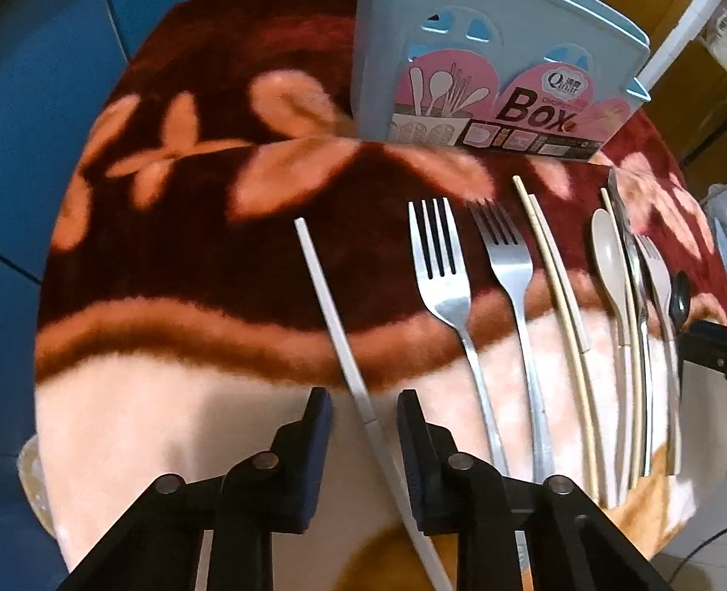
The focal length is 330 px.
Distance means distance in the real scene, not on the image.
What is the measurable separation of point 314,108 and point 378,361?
0.523ft

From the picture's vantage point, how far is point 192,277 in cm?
12.8

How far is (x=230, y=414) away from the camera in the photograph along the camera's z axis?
11.3cm

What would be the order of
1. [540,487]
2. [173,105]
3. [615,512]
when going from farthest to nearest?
1. [173,105]
2. [615,512]
3. [540,487]

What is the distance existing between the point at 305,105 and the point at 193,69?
0.338 ft

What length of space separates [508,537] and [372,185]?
14.6cm

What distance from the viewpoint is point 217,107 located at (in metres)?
0.172

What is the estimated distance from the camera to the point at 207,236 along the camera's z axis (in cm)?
13.5

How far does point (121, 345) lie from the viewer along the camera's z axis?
0.115 m

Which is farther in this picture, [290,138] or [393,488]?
[290,138]

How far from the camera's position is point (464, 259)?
0.143m

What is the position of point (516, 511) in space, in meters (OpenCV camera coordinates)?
(0.037, 0.051, 0.060)

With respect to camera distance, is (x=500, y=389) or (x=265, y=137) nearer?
(x=500, y=389)

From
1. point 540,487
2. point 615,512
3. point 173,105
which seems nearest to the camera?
point 540,487

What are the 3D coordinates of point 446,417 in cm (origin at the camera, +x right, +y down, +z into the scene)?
(3.3, 4.8, 12.1)

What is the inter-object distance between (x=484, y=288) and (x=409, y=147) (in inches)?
3.35

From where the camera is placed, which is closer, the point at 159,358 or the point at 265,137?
the point at 159,358

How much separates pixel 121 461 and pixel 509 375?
0.568ft

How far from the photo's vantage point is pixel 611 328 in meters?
0.141

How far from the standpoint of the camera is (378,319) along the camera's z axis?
0.131 metres

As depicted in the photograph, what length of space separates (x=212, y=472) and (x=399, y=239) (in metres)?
0.125

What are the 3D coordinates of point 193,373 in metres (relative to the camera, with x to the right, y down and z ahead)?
(-0.068, 0.030, 0.116)

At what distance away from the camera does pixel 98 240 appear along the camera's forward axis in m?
0.129
